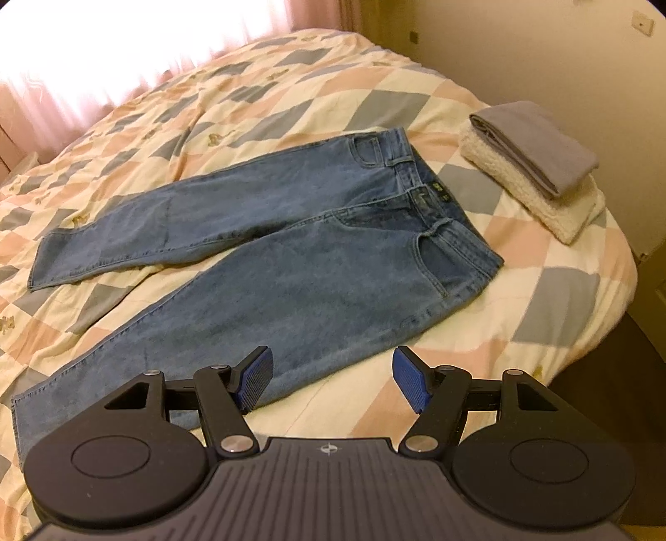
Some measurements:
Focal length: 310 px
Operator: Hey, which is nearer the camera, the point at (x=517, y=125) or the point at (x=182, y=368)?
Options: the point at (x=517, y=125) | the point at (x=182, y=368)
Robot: the point at (x=182, y=368)
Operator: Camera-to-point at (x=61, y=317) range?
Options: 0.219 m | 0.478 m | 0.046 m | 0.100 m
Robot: 0.478 m
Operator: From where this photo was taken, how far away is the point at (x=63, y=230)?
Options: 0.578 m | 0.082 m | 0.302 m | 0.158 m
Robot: 0.578 m
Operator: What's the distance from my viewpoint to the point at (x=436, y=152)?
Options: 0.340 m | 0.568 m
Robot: 0.568 m
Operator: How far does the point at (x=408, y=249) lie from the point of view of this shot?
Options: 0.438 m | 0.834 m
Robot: 0.438 m
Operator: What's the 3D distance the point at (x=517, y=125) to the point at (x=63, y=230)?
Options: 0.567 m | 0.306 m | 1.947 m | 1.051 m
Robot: 1.051 m
